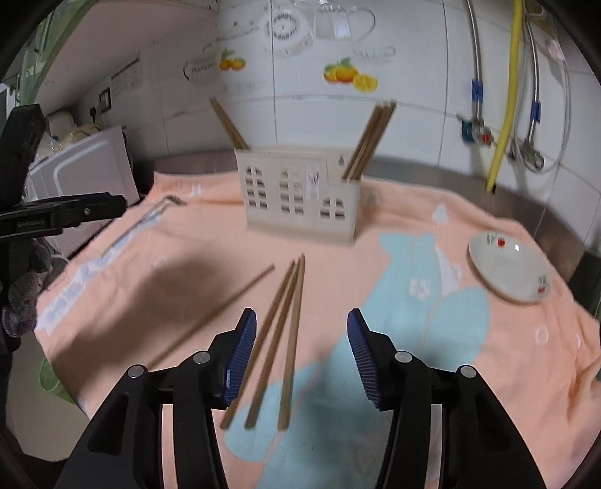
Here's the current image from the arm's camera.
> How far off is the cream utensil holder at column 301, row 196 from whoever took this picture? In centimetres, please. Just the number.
33.1
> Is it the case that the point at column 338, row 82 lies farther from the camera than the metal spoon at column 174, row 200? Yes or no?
no
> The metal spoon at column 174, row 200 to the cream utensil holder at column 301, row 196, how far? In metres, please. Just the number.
0.330
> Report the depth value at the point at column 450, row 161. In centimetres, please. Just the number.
35.6
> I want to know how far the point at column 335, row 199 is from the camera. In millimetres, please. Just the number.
321
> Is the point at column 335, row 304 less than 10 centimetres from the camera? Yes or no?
no
